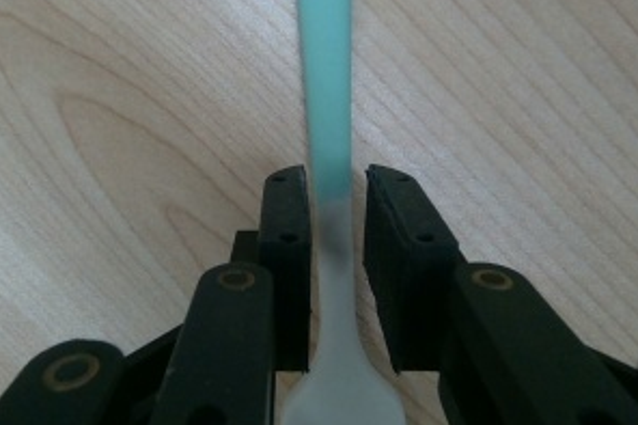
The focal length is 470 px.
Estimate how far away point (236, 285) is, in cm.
6.9
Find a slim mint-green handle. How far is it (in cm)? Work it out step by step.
Location: (330, 119)
Edges: (302, 58), (350, 58)
Size in pixels = 350 − 302 = 48 px
Real size ≈ 1.2 cm
Depth = focal length × real size ÷ size in pixels = 470 × 1.2 ÷ 48 = 11.8 cm
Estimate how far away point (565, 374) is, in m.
0.052
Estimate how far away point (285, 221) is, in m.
0.079
